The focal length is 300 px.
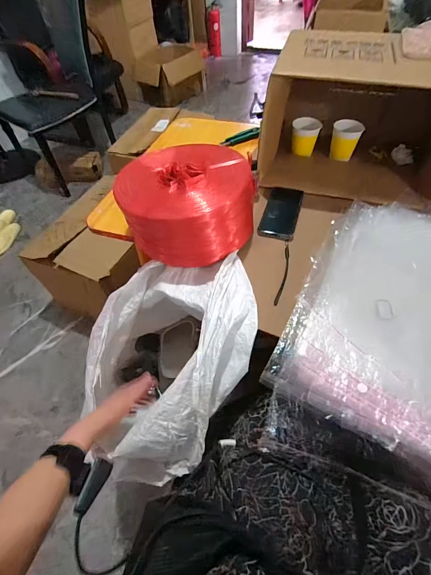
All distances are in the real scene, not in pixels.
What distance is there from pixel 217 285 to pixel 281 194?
332 millimetres

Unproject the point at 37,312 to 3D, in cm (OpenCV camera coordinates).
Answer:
(-81.2, 11.5, 136.7)

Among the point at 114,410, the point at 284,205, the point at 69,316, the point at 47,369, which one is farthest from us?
the point at 69,316

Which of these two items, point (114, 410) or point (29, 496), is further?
point (114, 410)

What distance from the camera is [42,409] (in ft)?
3.739

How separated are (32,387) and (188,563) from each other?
44.63 inches

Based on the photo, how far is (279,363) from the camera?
47.1 cm

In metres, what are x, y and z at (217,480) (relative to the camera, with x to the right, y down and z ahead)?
(0.003, 0.313, 0.485)

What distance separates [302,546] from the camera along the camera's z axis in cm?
39.4

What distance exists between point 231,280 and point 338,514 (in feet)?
1.323

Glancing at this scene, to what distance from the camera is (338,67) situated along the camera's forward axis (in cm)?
59.3

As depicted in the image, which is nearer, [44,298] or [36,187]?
[44,298]

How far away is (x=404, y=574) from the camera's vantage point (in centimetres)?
39.3

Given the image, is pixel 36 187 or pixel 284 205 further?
pixel 36 187

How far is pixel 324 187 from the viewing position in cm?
74.2

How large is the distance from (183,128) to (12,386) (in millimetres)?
1194

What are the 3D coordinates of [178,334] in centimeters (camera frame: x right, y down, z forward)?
(-11.1, 13.9, 89.3)

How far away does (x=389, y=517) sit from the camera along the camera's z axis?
0.428 m

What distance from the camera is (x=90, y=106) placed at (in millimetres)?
2148

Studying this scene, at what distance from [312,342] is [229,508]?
0.278m

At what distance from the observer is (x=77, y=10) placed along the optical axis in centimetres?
163.1

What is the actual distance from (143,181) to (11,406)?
3.467 ft

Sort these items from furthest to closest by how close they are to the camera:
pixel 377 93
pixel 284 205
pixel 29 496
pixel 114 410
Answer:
pixel 377 93 > pixel 284 205 > pixel 114 410 > pixel 29 496
